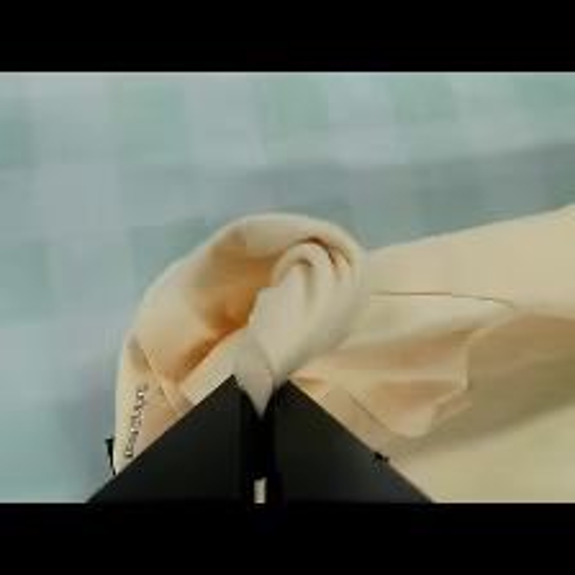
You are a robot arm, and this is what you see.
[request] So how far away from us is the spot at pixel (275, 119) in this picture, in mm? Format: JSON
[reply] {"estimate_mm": 341}
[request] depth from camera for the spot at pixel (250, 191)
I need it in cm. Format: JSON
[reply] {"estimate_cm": 32.7}
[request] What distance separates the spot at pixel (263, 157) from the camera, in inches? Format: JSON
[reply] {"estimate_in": 13.1}
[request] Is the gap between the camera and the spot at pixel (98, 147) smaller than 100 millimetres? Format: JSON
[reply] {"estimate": false}
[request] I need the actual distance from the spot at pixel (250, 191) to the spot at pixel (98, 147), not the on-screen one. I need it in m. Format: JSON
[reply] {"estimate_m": 0.081}
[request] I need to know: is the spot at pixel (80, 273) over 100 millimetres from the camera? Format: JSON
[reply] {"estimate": true}
